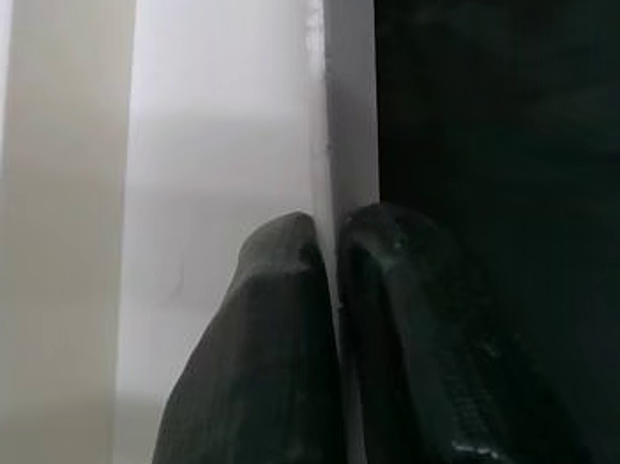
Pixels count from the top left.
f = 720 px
camera range to the spot at (207, 20) (inches): 5.9
Euclidean distance the spot at (327, 318) to the spot at (207, 20) (inches): 3.8
camera-to-spot at (173, 265) distance (inches): 5.4
distant one of the spot at (120, 373), the spot at (216, 366): spot at (120, 373)
